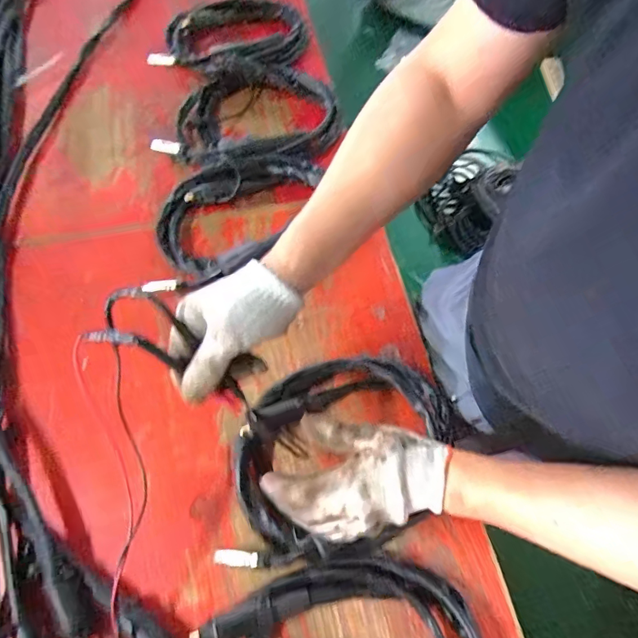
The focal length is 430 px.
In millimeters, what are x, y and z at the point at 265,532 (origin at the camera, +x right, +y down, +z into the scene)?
(-65, 258, 516)

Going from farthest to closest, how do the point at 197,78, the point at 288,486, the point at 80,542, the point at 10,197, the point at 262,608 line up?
the point at 197,78, the point at 10,197, the point at 80,542, the point at 262,608, the point at 288,486

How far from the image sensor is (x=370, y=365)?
0.593 meters

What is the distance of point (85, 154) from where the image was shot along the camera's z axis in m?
0.791

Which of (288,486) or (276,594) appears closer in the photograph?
(288,486)

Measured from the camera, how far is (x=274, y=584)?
49.7 centimetres

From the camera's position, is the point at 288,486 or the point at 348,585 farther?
the point at 348,585

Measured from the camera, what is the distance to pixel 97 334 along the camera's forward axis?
368mm

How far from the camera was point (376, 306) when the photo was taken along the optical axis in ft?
2.357

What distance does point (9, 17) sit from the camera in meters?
1.104

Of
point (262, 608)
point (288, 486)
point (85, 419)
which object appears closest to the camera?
point (288, 486)

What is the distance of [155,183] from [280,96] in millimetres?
319

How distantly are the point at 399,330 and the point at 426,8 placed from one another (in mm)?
2140

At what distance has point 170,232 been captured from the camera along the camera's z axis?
27.34 inches

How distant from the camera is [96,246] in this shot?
703mm

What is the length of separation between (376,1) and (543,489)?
234.1 cm

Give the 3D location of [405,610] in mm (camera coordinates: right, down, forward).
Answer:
(101, 341, 502)

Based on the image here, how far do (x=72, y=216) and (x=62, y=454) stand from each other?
390 millimetres

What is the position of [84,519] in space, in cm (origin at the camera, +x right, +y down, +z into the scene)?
(-30.1, 25.8, 54.5)

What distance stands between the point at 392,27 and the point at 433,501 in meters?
2.388

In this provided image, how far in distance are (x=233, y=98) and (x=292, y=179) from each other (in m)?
0.224

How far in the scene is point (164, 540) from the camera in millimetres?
534

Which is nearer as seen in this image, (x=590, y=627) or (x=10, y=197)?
(x=10, y=197)
